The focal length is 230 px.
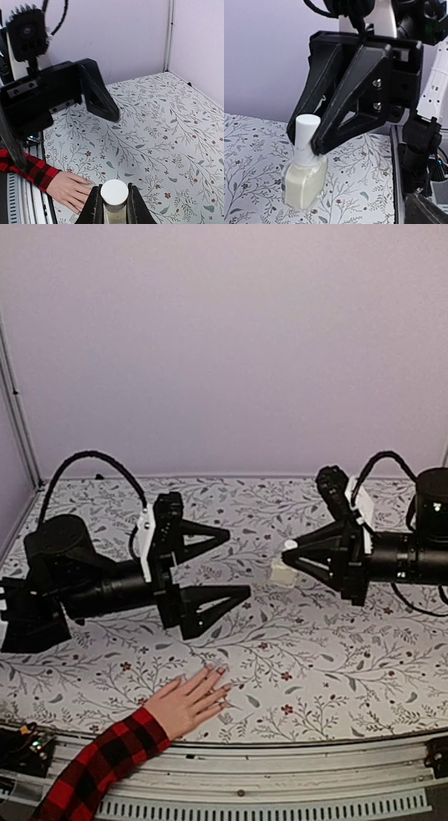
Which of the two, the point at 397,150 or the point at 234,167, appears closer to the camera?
the point at 234,167

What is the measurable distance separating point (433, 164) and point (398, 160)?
9.1cm

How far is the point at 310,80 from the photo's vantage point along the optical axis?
165 mm

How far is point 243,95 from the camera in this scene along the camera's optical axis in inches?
30.95

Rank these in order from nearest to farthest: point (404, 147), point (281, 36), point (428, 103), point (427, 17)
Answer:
point (427, 17) < point (428, 103) < point (404, 147) < point (281, 36)

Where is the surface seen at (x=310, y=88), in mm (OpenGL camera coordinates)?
(-18, 16, -161)

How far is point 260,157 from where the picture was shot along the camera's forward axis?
572mm

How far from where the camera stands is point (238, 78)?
761 millimetres

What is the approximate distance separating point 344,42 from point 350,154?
0.468 m

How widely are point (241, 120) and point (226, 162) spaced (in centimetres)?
21.8

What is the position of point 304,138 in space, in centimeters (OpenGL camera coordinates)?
(-1.9, -1.6, -14.0)

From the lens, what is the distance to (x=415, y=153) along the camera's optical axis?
518mm

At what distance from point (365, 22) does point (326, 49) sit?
1.60 inches

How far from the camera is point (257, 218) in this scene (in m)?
0.401

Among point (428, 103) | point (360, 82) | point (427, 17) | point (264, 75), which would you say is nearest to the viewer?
point (360, 82)

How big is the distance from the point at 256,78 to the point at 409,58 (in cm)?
66.8

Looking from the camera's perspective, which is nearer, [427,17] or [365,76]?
[365,76]

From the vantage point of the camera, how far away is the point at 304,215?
16.70 inches

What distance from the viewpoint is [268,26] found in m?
0.668

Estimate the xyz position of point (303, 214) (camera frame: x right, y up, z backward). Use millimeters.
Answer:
(-59, -201, -426)

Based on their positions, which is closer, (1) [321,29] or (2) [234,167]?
(2) [234,167]

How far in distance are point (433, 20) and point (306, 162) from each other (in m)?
0.224

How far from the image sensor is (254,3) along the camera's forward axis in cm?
64.0
